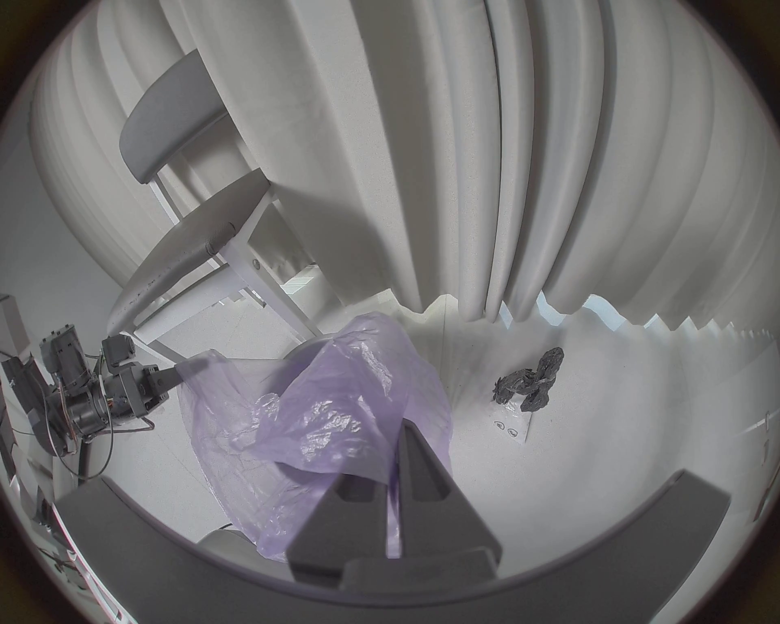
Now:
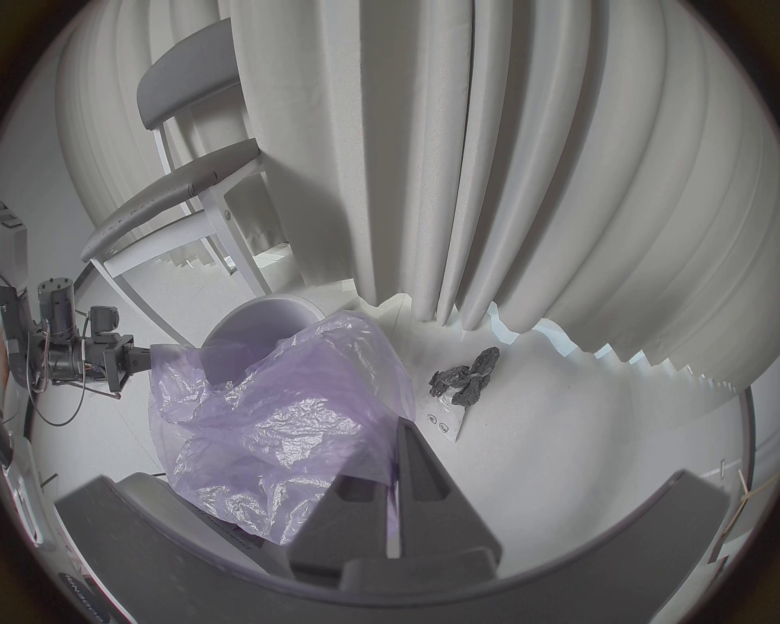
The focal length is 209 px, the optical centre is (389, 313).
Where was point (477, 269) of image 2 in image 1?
[524, 261]
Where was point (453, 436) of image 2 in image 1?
[522, 439]
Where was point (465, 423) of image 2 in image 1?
[532, 424]
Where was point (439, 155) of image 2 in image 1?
[475, 151]
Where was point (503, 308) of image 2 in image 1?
[549, 292]
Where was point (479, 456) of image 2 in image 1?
[549, 451]
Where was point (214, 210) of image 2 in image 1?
[240, 263]
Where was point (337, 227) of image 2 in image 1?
[366, 242]
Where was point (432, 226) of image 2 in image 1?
[476, 228]
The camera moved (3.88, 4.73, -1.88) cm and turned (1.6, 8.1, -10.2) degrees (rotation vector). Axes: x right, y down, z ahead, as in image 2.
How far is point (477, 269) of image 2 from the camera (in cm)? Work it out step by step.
Same point in image 1: (524, 261)
Lens distortion: too large to triangulate
Depth: about 42.2 cm
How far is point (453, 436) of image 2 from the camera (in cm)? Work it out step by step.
Same point in image 1: (522, 439)
Lens distortion: too large to triangulate
Depth: about 38.0 cm
